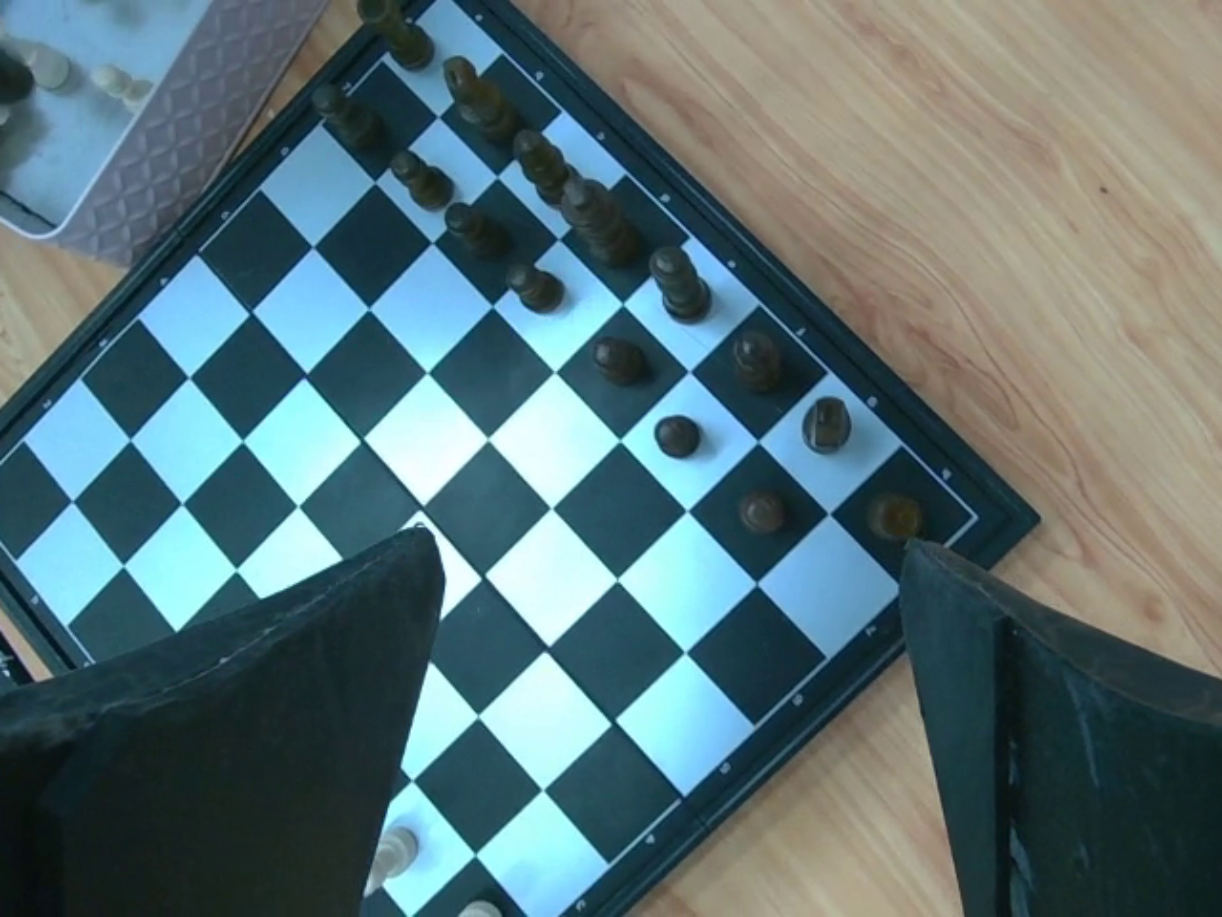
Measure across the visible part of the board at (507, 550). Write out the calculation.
True size ≈ 31.3 cm
Opposite edges: (174, 230), (754, 787)
Size in pixels = √((754 − 174)² + (787 − 230)²) = 804 px
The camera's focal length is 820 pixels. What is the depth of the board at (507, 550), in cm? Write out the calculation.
Depth = focal length × true size / size in pixels = 820 × 31.3 / 804 = 31.9 cm
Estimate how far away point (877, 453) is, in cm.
28.7
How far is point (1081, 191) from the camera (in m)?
0.303
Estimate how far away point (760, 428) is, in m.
0.293
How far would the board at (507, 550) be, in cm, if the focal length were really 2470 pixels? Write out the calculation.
Depth = focal length × true size / size in pixels = 2470 × 31.3 / 804 = 96.2 cm
